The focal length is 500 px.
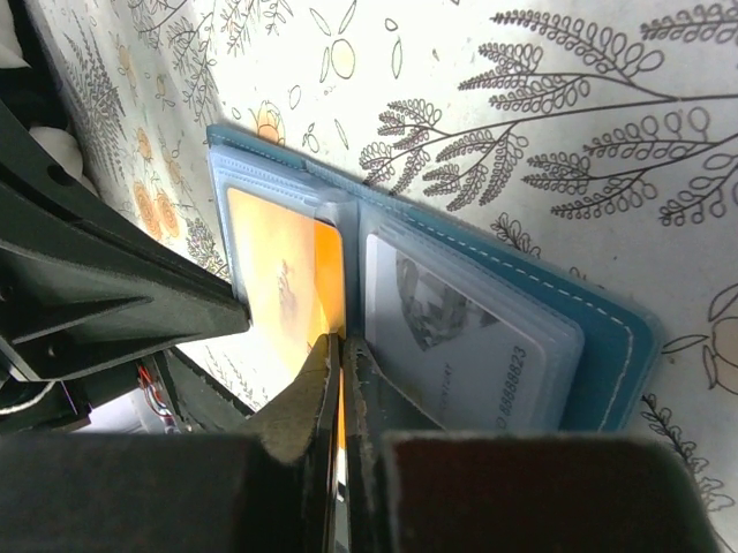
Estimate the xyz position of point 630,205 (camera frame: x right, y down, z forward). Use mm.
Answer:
(42, -11, 82)

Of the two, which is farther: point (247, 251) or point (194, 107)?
point (194, 107)

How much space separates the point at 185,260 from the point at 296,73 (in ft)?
0.264

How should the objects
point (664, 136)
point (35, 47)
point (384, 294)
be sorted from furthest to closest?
1. point (35, 47)
2. point (384, 294)
3. point (664, 136)

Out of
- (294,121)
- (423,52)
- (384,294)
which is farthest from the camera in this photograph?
(294,121)

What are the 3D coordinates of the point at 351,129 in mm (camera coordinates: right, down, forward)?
(-5, -38, 128)

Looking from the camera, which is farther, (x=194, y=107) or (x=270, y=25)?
(x=194, y=107)

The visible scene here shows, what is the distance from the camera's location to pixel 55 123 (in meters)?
0.365

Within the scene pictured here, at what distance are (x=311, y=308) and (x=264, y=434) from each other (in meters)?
0.077

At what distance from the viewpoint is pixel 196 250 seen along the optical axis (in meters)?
0.262

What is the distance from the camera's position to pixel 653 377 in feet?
0.292

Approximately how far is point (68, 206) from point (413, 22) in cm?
12.6

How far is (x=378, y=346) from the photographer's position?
13.3cm

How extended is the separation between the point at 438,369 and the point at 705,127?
70mm

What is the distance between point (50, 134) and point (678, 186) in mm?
406

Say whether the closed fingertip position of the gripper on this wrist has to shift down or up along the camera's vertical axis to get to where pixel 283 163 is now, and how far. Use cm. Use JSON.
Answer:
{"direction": "up", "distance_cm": 5.6}

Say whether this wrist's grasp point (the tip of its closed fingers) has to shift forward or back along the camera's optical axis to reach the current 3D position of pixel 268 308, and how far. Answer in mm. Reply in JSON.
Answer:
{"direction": "forward", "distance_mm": 24}

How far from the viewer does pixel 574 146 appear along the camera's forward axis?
8.5 cm

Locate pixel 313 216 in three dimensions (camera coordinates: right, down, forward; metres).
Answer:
(-0.015, -0.016, 0.134)

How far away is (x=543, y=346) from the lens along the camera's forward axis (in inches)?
3.62

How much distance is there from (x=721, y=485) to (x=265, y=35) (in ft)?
0.487

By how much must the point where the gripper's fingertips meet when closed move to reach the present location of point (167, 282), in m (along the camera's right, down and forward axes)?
(-0.062, -0.018, 0.019)

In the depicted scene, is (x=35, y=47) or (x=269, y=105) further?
(x=35, y=47)

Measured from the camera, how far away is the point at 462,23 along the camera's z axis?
0.092 meters

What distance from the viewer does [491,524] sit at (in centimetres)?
3.0

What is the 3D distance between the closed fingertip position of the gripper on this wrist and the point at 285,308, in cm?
2.7

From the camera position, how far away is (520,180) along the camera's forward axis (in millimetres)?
95
